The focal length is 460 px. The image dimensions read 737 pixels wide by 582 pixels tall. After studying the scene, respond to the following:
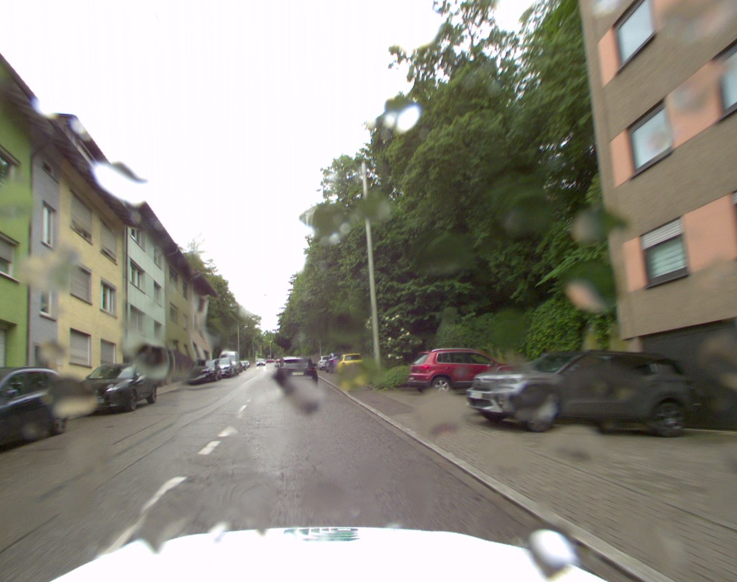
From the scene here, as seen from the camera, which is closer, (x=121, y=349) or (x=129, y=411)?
(x=129, y=411)

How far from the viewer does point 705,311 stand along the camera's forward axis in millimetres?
10252

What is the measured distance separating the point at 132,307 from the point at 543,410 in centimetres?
2314

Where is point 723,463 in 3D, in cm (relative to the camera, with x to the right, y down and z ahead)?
(462, 229, 647)

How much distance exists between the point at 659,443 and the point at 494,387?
275 cm

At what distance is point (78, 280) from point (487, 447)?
18159 millimetres

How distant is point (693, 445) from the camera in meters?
8.16

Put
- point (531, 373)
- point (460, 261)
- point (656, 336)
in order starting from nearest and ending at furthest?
point (531, 373), point (656, 336), point (460, 261)

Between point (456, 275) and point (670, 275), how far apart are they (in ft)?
38.7

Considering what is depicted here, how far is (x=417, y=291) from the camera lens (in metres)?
20.8

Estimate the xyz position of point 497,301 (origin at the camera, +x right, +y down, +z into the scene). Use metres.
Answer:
(6.06, 0.61, 23.46)

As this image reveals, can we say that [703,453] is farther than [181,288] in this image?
No

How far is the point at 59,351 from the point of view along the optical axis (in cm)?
1594

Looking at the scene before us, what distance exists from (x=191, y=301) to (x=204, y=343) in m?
6.67

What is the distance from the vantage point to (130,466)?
20.2ft

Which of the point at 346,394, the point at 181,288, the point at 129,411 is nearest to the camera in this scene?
the point at 129,411

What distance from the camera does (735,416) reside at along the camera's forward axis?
9.57 metres

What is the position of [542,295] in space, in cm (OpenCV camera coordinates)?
(825, 36, 2383)

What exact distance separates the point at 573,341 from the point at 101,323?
19778mm

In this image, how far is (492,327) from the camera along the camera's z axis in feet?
67.9

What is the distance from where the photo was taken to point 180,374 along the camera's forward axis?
113 feet

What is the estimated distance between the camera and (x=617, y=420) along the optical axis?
9182mm

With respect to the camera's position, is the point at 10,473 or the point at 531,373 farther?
the point at 531,373
